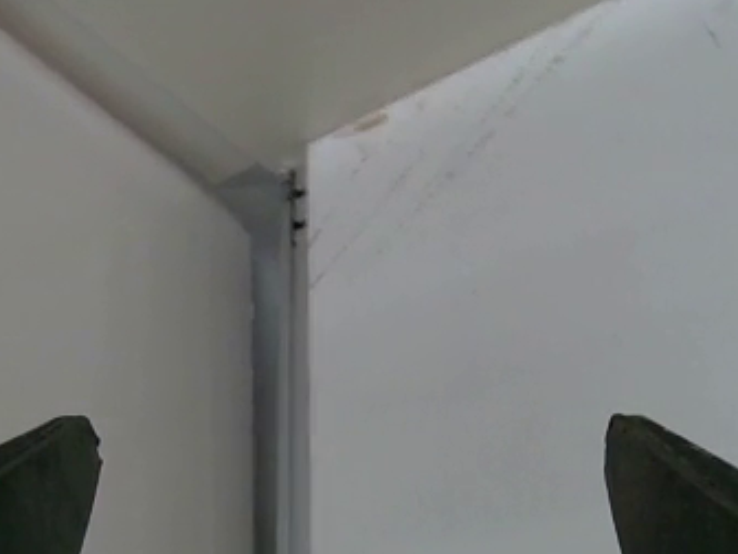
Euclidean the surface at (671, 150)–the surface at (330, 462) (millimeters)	272
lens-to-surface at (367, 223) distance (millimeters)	599
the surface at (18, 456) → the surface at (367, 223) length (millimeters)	483
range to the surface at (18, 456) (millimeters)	122
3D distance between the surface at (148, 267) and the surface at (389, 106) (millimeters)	209
